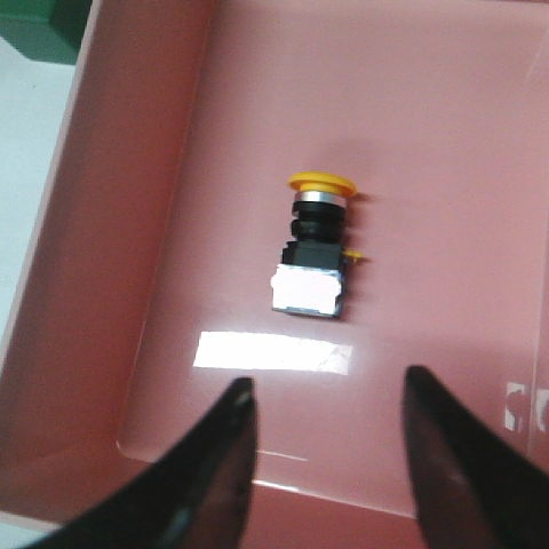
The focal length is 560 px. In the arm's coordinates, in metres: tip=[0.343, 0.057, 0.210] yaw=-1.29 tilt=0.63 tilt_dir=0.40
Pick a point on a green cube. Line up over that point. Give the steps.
Green cube: at (46, 29)
Spot straight below the gripper: (368, 416)
Gap right in the picture ~ -0.177 m
Gap up in the picture ~ 0.220 m
Picture right, in the arm's axes = (cos(yaw), sin(yaw)) = (cos(-1.29), sin(-1.29)) = (0.277, -0.961)
Picture up, in the arm's axes = (-sin(yaw), cos(yaw)) = (0.961, 0.277)
Move = gap right * picture right + gap up * picture up = -0.177 * (0.277, -0.961) + 0.220 * (0.961, 0.277) = (0.162, 0.231) m
Goal = tip + move = (0.343, 0.057) + (0.162, 0.231) = (0.505, 0.288) m
Length of the move = sqrt(0.162**2 + 0.231**2) = 0.282 m
Lined up already (within 0.02 m)? 0.282 >= 0.02, so no
